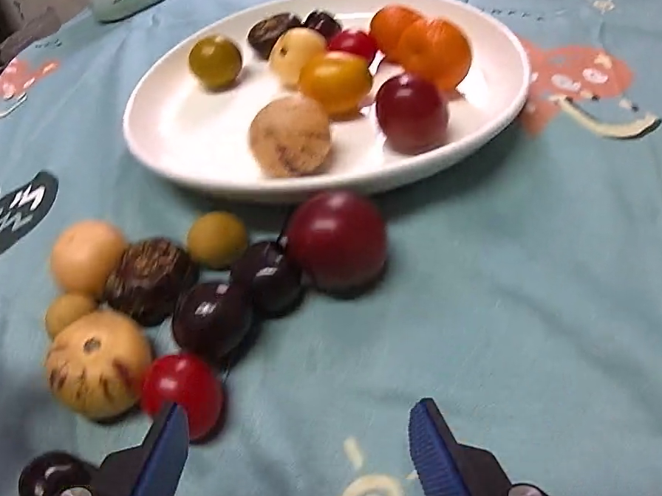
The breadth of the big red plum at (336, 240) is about 3.8 centimeters.
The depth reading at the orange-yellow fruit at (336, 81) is 22.8 centimeters.
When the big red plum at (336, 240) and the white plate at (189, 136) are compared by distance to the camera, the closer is the big red plum.
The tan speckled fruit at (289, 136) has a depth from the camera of 20.9 centimeters.
